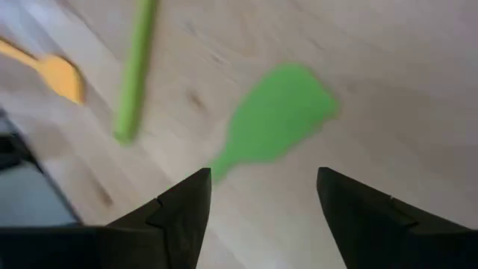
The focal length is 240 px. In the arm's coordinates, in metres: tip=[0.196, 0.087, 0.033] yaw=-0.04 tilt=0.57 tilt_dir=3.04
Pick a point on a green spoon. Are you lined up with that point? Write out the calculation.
Green spoon: at (287, 105)
Where the gripper would land: (291, 152)
Gap right in the picture ≈ -0.004 m
Gap up in the picture ≈ 0.027 m
Picture right, in the arm's axes = (cos(yaw), sin(yaw)) = (cos(-0.04), sin(-0.04)) = (0.999, -0.040)
Picture up, in the arm's axes = (-sin(yaw), cos(yaw)) = (0.040, 0.999)
Move = gap right × picture right + gap up × picture up = -0.004 × (0.999, -0.040) + 0.027 × (0.040, 0.999) = (-0.003, 0.027) m
New position = tip + move = (0.196, 0.087) + (-0.003, 0.027) = (0.193, 0.114) m
Length of the move = √((-0.003)² + 0.027²) = 0.027 m
Lined up (within 0.02 m)? 0.027 ≥ 0.02, so no
